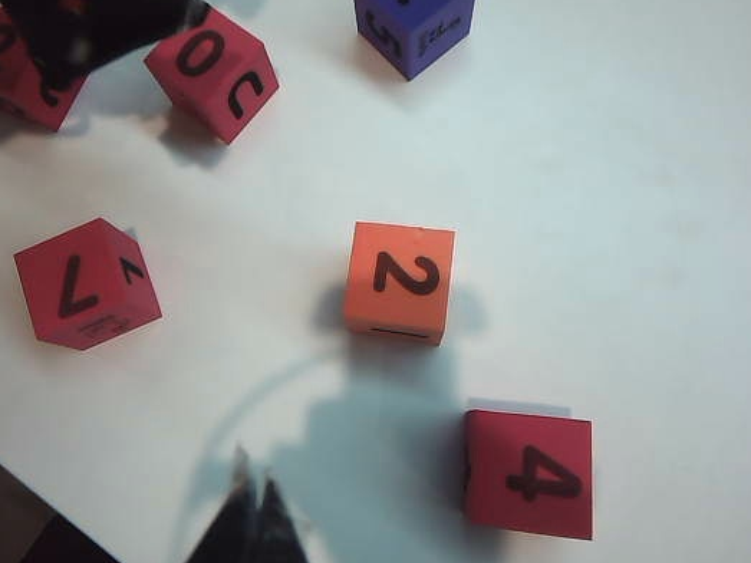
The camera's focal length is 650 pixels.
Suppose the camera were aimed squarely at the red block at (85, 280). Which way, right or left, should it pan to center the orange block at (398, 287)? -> right
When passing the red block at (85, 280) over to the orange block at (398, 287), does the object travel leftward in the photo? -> no
